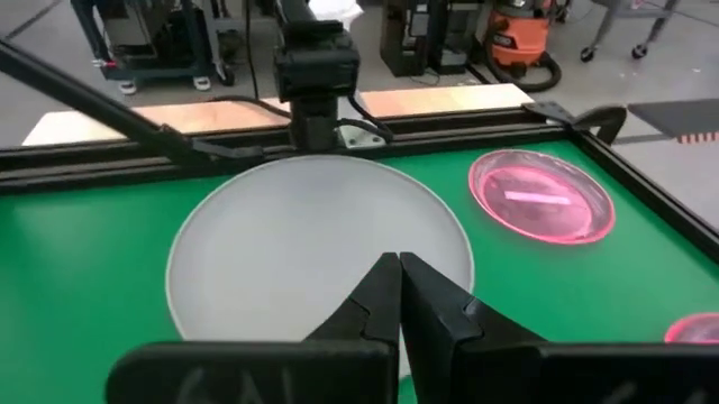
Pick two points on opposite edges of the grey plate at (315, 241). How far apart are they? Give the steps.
Physical size ≈ 26.8 cm
Opposite edges: (166, 287), (445, 203)
Apparent size = √((445 − 166)² + (287 − 203)²) = 291 px
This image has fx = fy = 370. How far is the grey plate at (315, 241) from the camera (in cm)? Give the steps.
Distance = focal length × physical size ÷ apparent size = 370 × 26.8 ÷ 291 = 34.1 cm
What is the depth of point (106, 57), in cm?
216.5
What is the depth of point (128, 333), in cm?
26.9
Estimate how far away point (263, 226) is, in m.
0.352
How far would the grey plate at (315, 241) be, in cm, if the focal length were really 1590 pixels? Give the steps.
Distance = focal length × physical size ÷ apparent size = 1590 × 26.8 ÷ 291 = 146.4 cm
